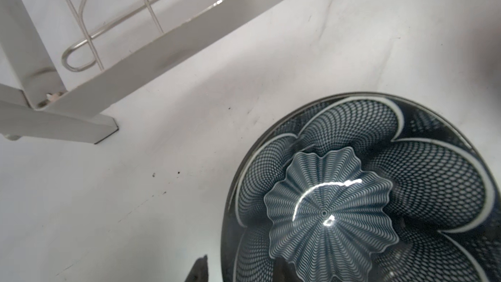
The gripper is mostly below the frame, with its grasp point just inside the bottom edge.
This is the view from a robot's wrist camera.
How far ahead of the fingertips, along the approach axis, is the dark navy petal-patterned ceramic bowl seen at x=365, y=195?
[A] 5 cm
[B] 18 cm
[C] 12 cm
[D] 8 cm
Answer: [A] 5 cm
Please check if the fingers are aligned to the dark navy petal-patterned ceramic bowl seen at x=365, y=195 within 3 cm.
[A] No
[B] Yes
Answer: [A] No
